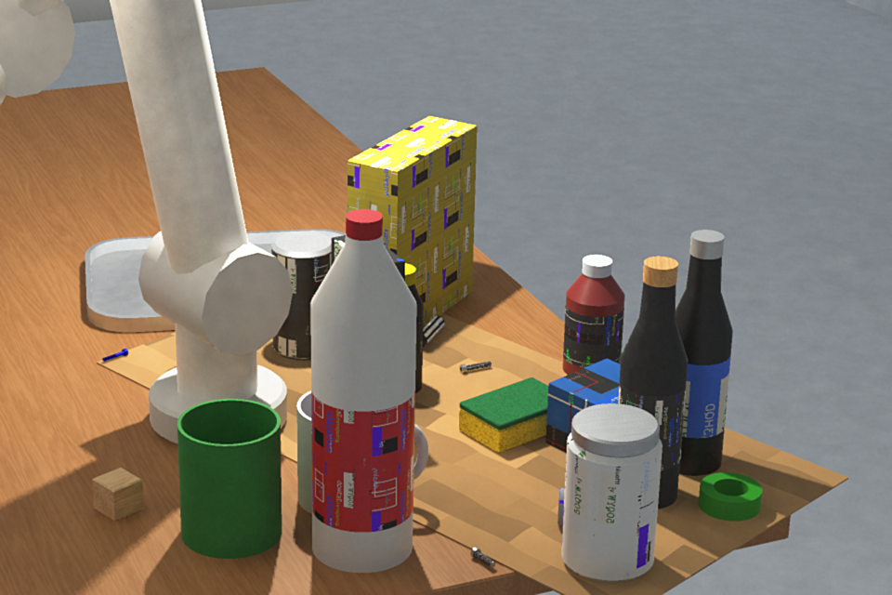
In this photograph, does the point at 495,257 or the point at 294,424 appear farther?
the point at 495,257

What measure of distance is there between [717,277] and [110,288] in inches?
29.71

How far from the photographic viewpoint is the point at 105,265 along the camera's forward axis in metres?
2.319

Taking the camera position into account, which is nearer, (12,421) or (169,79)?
(169,79)

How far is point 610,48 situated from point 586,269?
14.153 ft

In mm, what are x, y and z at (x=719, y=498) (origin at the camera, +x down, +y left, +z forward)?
(181, -247, 1817)

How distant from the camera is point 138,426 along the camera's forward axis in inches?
77.42

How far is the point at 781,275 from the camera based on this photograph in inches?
182.84

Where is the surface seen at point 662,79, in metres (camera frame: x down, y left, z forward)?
(-0.649, -0.646, 6.000)

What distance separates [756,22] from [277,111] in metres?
3.985

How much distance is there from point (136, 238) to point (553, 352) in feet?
1.772

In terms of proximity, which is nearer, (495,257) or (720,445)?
(720,445)

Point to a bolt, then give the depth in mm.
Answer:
(481,557), 1743 mm

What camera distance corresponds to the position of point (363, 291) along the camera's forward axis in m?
1.636

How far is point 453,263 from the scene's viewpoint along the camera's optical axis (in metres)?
2.221

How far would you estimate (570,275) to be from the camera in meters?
4.617

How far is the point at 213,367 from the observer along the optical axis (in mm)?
1912

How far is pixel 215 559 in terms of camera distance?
1743 mm
